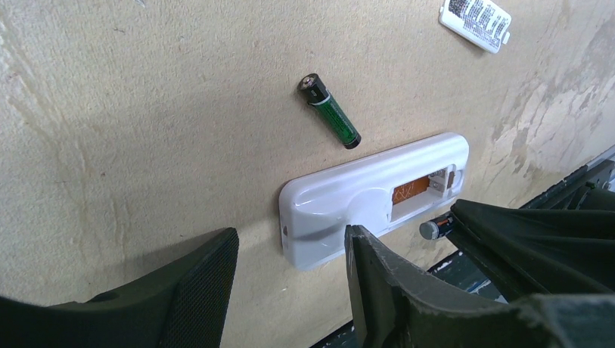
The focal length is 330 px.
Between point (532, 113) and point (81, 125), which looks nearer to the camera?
point (81, 125)

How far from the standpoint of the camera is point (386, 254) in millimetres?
106

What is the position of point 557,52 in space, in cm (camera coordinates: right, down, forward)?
(20.8, -10.1, 26.4)

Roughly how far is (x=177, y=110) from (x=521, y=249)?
16.3 cm

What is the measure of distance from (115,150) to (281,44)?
0.074 metres

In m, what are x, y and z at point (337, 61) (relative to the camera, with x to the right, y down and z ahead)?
(0.014, -0.052, 0.149)

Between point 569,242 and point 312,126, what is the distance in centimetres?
13.2

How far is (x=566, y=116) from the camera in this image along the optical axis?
0.321m

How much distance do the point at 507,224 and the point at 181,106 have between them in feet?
0.549

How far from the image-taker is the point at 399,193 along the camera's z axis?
0.185 metres

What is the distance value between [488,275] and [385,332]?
0.350 ft

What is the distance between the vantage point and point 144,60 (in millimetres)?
108

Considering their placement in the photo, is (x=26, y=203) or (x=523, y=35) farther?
(x=523, y=35)

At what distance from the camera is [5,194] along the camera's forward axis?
3.94 inches

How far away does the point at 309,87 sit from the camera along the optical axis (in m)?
0.136

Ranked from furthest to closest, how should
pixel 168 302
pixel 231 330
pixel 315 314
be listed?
pixel 315 314 → pixel 231 330 → pixel 168 302

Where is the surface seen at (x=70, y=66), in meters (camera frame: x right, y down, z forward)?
(-0.071, -0.032, 0.098)

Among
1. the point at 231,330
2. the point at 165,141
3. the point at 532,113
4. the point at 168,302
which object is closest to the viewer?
the point at 168,302

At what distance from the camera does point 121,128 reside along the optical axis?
11.1 centimetres

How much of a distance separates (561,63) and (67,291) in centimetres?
37.2

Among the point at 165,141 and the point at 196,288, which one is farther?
the point at 165,141

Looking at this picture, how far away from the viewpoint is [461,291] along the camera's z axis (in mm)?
78

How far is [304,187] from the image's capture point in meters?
0.150
